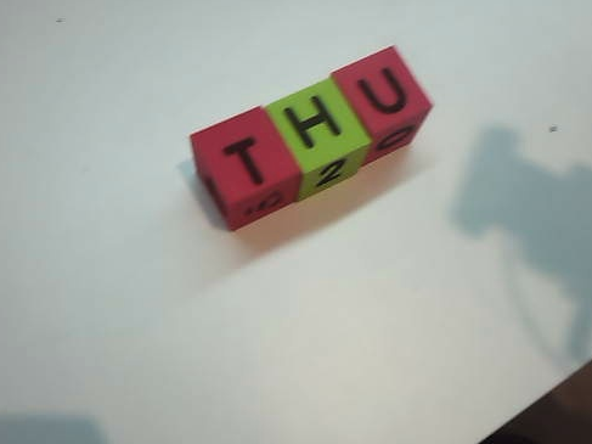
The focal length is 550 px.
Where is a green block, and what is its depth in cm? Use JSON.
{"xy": [322, 131], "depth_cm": 34.8}
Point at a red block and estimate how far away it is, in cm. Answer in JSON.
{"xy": [389, 104], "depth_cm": 36.0}
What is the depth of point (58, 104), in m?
0.380
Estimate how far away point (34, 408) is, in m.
0.327
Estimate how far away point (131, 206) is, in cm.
36.8
